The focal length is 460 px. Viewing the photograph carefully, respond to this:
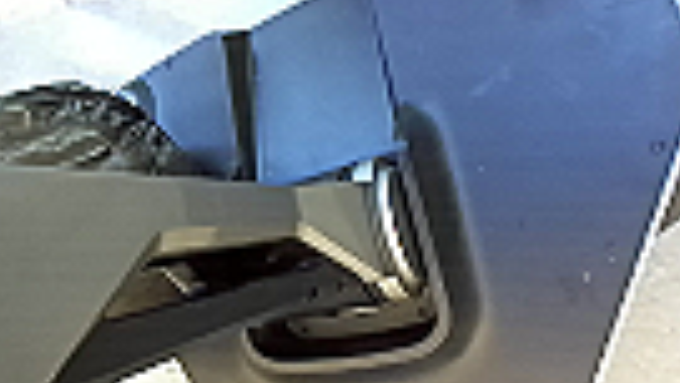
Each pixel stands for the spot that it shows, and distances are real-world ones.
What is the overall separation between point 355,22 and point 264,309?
1.148ft

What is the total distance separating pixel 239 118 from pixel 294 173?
0.10m

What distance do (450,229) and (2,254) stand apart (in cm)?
31.9

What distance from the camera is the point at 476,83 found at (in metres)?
0.40

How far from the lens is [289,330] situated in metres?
0.45

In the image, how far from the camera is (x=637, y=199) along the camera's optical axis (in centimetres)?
33.8

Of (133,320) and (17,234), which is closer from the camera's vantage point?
(17,234)

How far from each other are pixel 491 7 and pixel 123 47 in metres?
0.88

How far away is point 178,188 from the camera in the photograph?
0.18m

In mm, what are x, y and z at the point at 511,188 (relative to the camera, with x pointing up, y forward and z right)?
(2, 375, 138)

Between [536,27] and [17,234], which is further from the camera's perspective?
[536,27]

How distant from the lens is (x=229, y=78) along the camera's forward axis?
0.51 metres

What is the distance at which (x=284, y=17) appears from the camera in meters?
0.54

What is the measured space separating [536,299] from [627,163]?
0.12 m

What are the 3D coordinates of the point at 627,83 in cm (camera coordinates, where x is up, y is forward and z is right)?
(8.2, 35.6, 21.7)

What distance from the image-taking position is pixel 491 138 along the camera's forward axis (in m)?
0.39

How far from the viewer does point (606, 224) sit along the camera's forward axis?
34.5 cm

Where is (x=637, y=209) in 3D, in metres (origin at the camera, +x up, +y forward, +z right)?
(-0.013, 0.337, 0.214)

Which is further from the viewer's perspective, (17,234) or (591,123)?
(591,123)

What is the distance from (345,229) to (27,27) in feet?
4.28

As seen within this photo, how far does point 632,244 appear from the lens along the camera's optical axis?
1.101ft

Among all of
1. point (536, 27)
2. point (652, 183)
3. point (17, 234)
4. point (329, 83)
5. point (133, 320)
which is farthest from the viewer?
point (329, 83)

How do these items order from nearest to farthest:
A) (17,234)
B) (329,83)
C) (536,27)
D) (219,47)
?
(17,234), (536,27), (329,83), (219,47)
